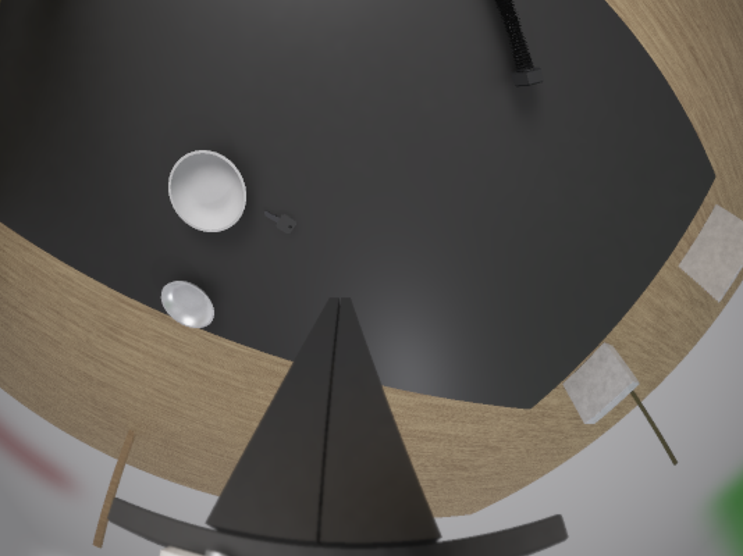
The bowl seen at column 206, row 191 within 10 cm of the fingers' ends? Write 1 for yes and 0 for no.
0
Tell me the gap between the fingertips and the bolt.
about 30.0 cm
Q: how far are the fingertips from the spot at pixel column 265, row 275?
about 29.9 cm
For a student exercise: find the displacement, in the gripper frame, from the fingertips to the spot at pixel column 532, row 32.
18.4 cm to the right, 13.8 cm up, 25.1 cm forward
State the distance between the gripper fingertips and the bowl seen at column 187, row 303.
about 37.5 cm
